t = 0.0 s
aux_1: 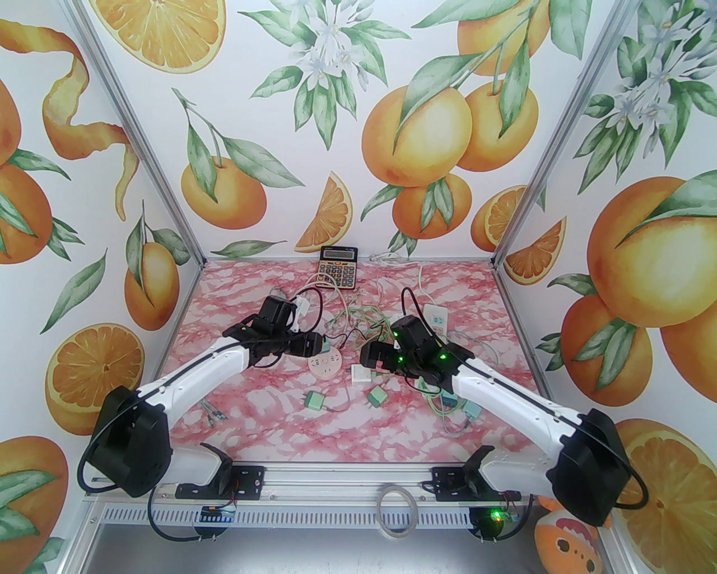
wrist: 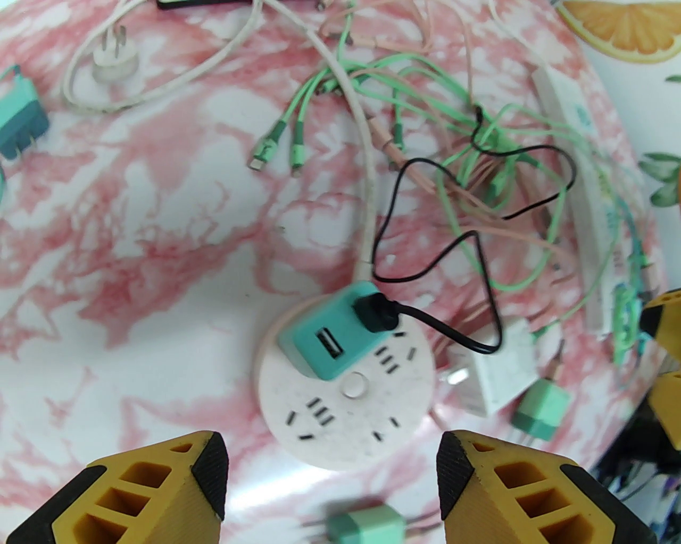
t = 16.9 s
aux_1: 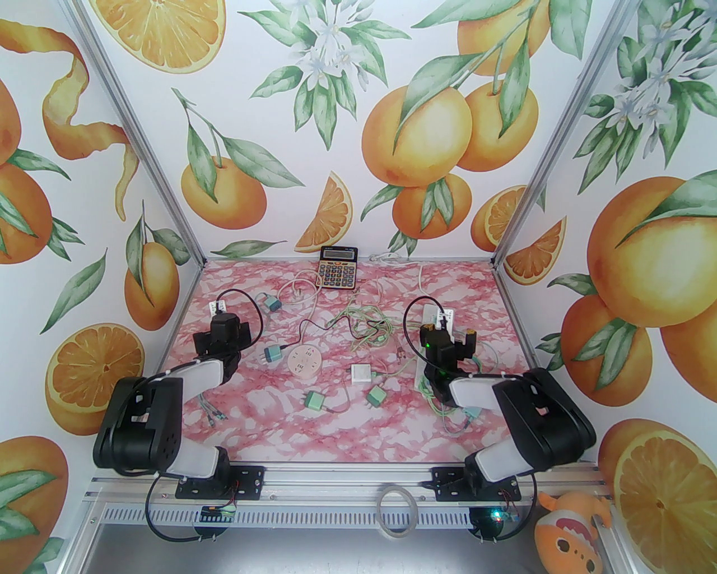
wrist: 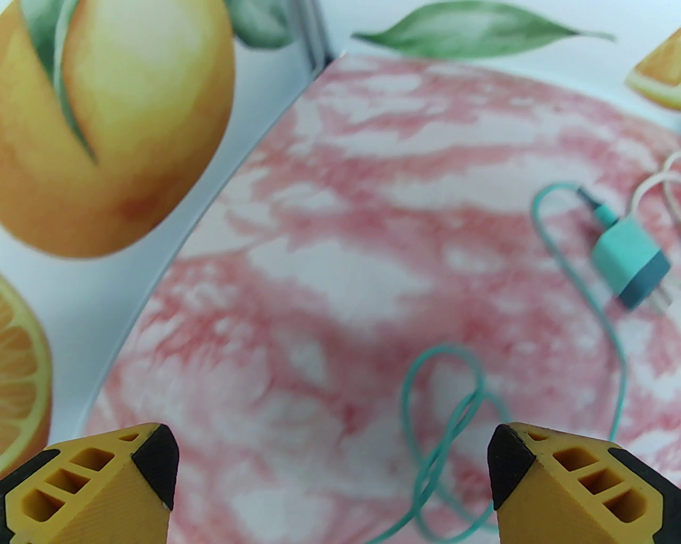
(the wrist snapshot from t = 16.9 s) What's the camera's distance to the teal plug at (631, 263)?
Approx. 5.5 inches

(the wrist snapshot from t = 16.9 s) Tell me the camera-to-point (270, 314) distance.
Approx. 8.1 inches

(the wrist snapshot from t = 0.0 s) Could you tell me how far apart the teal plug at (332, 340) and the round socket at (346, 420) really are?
Approx. 2.8 inches

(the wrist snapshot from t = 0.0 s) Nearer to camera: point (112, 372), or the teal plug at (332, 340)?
The teal plug at (332, 340)

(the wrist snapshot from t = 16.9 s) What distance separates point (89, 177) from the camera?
Approx. 8.6 inches

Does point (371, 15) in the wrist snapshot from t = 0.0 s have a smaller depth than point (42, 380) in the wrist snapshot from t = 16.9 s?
No

